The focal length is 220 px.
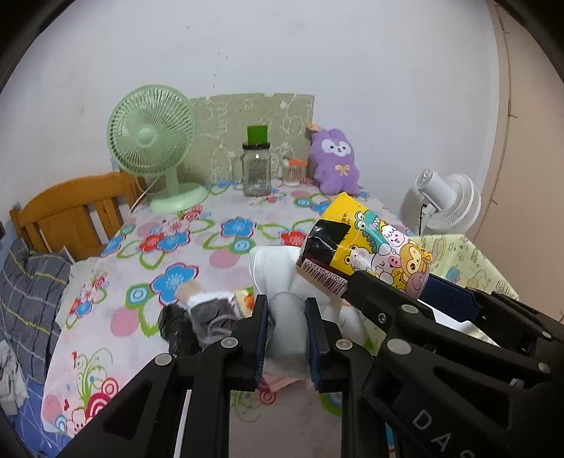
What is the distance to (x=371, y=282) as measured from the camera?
0.098 meters

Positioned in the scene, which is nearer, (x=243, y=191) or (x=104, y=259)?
(x=104, y=259)

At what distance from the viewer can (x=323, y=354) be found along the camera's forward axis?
69mm

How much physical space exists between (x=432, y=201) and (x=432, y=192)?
4.6 cm

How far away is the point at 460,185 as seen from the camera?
603mm

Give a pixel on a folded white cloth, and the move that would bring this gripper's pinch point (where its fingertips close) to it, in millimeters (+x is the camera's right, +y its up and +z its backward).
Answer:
[279, 282], offset (-3, 15, 10)

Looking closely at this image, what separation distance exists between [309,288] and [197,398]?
87mm

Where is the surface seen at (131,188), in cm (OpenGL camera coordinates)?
(-49.5, 18.7, -55.8)

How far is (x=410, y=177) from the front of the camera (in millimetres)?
769

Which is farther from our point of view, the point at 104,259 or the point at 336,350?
the point at 104,259

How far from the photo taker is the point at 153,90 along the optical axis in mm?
294

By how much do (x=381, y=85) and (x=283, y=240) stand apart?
650 millimetres

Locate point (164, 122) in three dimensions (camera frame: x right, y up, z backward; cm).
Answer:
(-24.4, 25.2, -34.0)

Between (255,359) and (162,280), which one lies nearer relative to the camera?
(255,359)

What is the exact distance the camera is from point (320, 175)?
1.934 feet

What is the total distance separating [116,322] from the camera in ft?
0.770

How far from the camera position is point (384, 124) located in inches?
24.71

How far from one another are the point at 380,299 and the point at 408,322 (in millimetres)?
28
